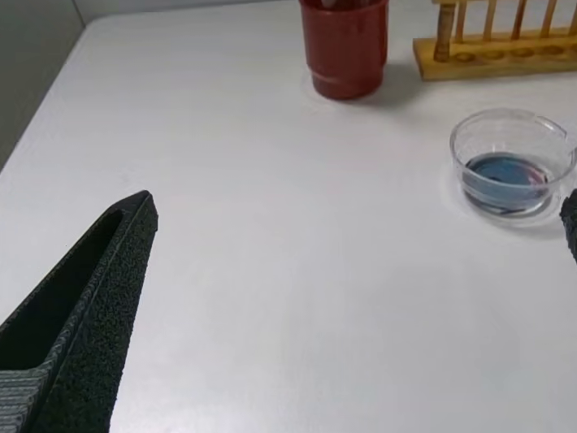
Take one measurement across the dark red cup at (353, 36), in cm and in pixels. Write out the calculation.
Physical span ~ 7.4 cm
Edge pixels: (305, 42), (387, 33)
Span in the image = sqrt((387 - 305)**2 + (42 - 33)**2) = 82 px
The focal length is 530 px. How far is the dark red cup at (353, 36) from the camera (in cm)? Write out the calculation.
Depth = focal length * physical span / span in the image = 530 * 7.4 / 82 = 47.8 cm
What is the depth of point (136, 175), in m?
0.448
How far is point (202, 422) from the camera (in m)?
0.291
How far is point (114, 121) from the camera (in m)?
0.504
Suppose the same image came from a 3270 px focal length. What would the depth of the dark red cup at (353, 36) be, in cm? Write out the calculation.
Depth = focal length * physical span / span in the image = 3270 * 7.4 / 82 = 295.1 cm
